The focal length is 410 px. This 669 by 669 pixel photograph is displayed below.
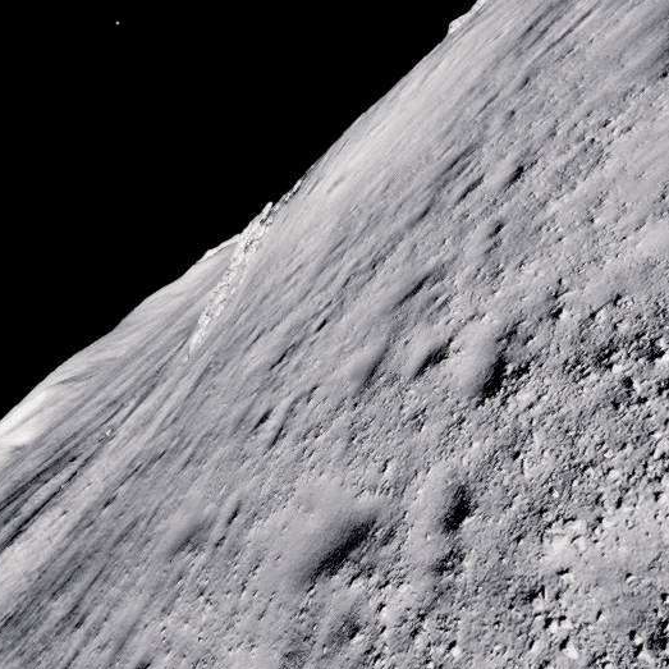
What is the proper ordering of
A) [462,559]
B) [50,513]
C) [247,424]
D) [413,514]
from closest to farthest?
[462,559] → [413,514] → [247,424] → [50,513]

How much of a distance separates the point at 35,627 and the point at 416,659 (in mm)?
12619

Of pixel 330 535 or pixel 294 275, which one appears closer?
pixel 330 535

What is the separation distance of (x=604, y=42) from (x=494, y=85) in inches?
139

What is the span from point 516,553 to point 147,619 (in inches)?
240

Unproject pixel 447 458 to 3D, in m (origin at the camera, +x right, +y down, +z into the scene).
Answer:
(1.05, 1.17, 3.98)

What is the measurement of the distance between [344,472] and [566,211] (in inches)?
163

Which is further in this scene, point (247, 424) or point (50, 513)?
point (50, 513)

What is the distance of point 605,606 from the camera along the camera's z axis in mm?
2450

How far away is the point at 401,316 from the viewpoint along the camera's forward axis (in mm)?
6507

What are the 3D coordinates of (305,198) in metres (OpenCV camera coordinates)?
(-1.46, -6.54, 19.44)

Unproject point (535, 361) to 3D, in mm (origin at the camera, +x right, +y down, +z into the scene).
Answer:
(1862, 243, 3960)

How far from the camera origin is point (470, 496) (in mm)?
3536

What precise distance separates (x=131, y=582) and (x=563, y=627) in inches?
317

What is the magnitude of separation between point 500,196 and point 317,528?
221 inches

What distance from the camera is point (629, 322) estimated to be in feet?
11.5

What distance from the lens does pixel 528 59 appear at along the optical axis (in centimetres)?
1016

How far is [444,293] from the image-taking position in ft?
19.7

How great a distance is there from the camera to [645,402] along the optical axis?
9.87 feet

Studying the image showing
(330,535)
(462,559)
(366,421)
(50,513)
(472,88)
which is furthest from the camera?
(50,513)

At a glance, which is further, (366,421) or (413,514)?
(366,421)

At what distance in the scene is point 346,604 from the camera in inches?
148

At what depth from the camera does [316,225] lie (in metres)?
15.3
